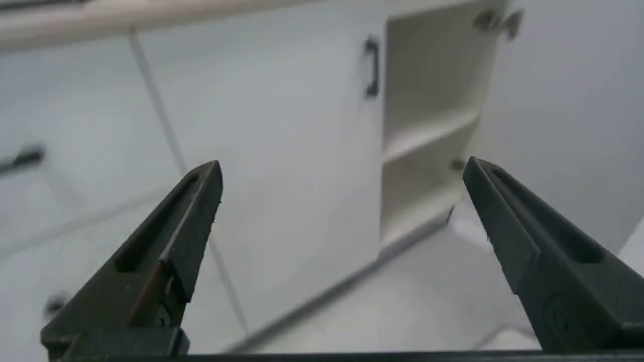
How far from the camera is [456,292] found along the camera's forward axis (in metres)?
0.974

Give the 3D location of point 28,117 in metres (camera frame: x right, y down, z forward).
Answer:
(-0.326, -0.078, 0.370)

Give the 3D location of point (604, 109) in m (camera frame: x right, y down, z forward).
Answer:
(0.611, -0.166, 0.701)

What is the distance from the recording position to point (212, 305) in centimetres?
66.6

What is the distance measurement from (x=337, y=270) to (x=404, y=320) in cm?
24.8

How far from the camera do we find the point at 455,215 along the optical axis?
1133 mm

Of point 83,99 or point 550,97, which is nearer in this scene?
point 83,99

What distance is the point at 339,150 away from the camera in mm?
657

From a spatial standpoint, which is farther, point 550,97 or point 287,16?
point 550,97

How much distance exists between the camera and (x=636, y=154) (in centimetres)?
69.8

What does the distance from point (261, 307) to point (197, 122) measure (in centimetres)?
46.2

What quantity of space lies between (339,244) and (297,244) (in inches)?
5.04

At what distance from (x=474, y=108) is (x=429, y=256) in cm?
48.6

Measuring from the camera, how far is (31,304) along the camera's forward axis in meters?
0.473

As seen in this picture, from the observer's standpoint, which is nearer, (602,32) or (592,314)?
(592,314)

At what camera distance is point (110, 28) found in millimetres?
364

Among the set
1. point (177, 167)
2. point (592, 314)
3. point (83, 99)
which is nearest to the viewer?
point (592, 314)

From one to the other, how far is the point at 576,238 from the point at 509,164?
941 mm

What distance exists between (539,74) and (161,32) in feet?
2.611

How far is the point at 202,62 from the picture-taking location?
44.0 cm

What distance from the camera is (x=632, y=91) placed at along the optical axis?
25.93 inches

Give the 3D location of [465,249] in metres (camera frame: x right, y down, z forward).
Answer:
(0.487, 0.212, 1.101)

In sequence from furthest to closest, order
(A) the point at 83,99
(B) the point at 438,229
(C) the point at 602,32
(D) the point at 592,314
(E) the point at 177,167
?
(B) the point at 438,229 > (C) the point at 602,32 > (E) the point at 177,167 > (A) the point at 83,99 > (D) the point at 592,314
